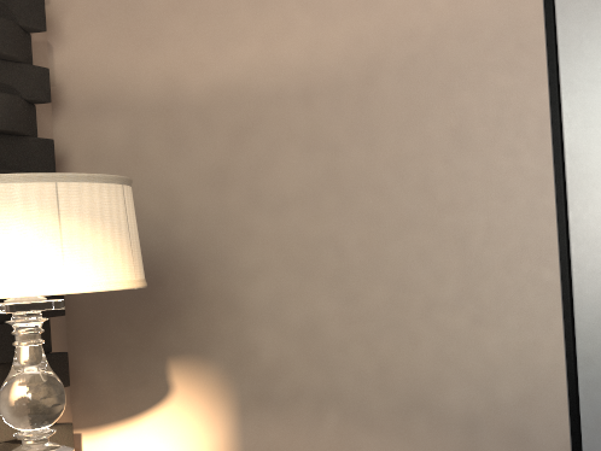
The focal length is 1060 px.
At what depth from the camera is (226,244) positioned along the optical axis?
3202 millimetres

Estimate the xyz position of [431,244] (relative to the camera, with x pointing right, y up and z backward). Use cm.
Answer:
(37, -5, -300)

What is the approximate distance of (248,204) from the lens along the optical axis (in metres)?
3.18

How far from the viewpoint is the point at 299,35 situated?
3.14 meters

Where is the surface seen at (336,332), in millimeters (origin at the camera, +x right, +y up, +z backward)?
(103, -307, -3092)

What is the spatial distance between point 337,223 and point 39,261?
1.16 meters

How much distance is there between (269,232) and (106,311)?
55cm

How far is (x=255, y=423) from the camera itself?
10.4 feet

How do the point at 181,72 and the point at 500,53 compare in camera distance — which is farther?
the point at 181,72

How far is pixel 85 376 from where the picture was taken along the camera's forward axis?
131 inches

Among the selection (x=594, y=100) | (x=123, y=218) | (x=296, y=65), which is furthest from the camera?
(x=296, y=65)

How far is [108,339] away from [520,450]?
127 cm

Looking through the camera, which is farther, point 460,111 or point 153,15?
point 153,15

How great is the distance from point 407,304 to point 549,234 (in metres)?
0.45

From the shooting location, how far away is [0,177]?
6.86ft

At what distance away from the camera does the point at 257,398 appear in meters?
3.17

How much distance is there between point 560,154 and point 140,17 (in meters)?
1.30

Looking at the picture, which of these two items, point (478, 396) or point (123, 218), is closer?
point (123, 218)

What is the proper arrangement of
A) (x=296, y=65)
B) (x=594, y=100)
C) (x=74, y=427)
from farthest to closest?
(x=74, y=427) > (x=296, y=65) > (x=594, y=100)

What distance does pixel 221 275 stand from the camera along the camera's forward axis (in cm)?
321

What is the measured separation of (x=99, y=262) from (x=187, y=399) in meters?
1.17

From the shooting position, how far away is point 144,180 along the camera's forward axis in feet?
10.8

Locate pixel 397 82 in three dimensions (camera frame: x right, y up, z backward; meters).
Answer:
(0.28, 0.41, -3.04)
